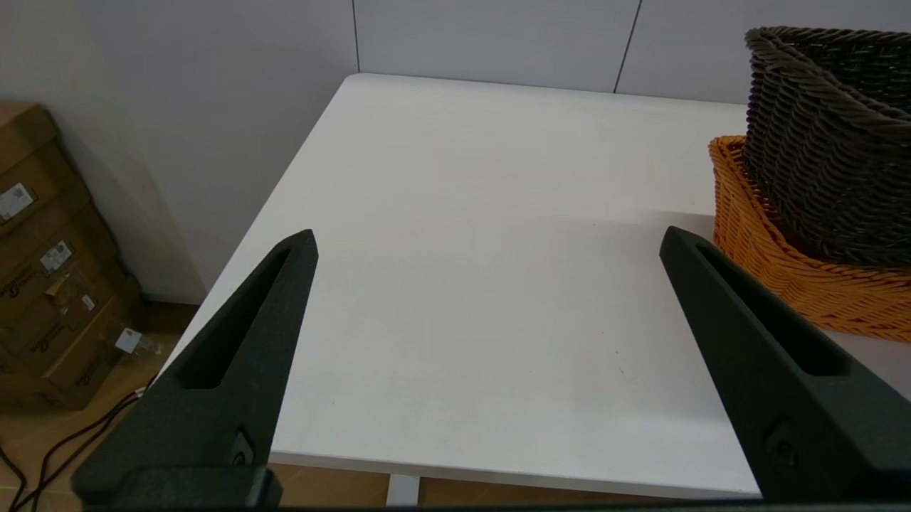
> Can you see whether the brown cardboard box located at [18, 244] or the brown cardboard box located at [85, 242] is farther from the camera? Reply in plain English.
From the camera's viewpoint, the farther of the brown cardboard box located at [18, 244] and the brown cardboard box located at [85, 242] is the brown cardboard box located at [85, 242].
